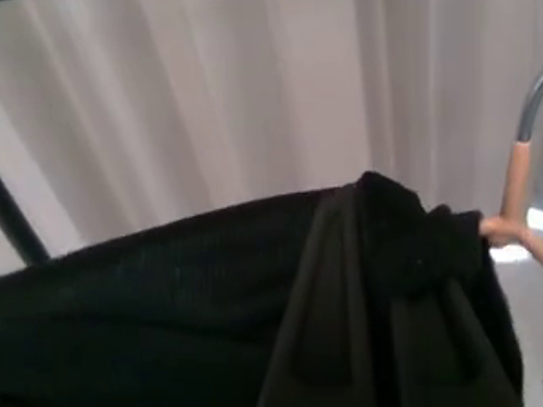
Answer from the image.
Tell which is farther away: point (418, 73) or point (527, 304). Point (527, 304).
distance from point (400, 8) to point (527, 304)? Approx. 80.6 cm.
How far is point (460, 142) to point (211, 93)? Approx. 50.0 cm.
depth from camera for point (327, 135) Approx. 111.8 cm.
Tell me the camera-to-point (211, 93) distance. Approx. 102.8 cm.
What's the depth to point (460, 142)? Approx. 116.1 cm.
